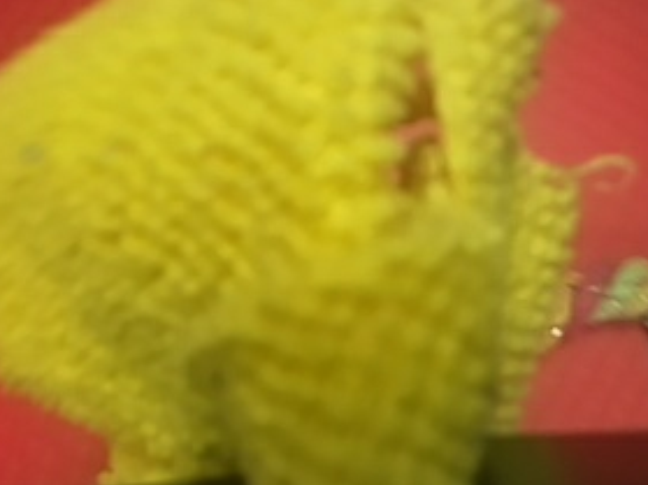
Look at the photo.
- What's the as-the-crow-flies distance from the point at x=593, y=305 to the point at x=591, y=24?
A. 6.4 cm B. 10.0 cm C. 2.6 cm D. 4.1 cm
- B
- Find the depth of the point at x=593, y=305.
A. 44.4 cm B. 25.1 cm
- B
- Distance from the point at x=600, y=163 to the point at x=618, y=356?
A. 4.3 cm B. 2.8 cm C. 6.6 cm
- C
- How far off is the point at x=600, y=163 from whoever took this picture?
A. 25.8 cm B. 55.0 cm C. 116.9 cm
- A
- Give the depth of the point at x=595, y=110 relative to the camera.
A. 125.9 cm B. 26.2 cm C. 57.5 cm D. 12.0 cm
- B
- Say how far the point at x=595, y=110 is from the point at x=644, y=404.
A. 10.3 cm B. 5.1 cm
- A
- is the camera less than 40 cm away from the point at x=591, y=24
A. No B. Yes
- B
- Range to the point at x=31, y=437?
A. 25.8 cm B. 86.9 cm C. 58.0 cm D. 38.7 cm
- A
